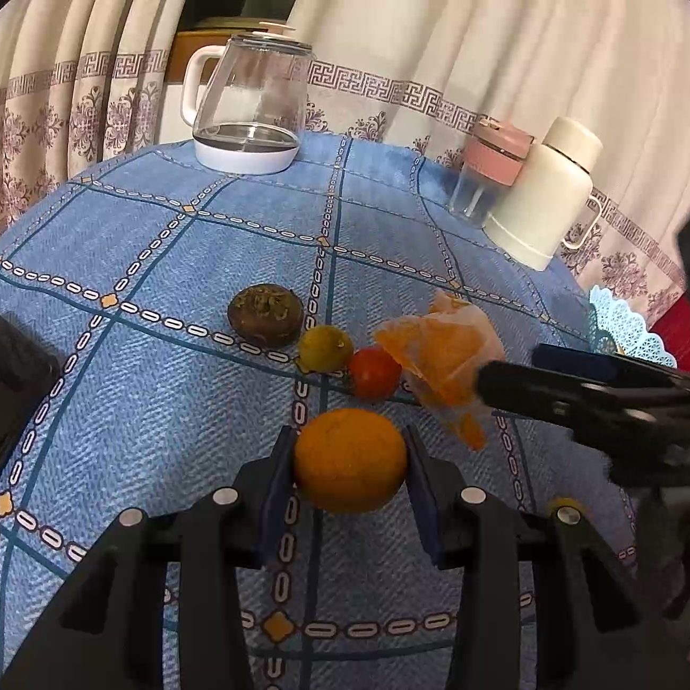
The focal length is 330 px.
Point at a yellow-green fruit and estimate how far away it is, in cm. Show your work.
Pixel: (326, 347)
Opposite edges: (298, 349), (354, 349)
Apparent span = 354 - 298 = 56 px
Physical span: about 2.9 cm
Depth = focal length * physical span / apparent span = 330 * 2.9 / 56 = 17.1 cm
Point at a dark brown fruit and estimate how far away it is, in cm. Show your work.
Pixel: (265, 314)
Opposite edges: (226, 310), (300, 320)
Apparent span = sqrt((300 - 226)^2 + (320 - 310)^2) = 75 px
Physical span: about 4.1 cm
Depth = focal length * physical span / apparent span = 330 * 4.1 / 75 = 18.0 cm
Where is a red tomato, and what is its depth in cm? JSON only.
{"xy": [373, 372], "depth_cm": 15.8}
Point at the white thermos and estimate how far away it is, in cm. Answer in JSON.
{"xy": [545, 196], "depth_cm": 36.7}
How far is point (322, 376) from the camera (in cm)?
17.3
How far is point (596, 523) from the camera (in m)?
0.15
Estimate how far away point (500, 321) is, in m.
0.27
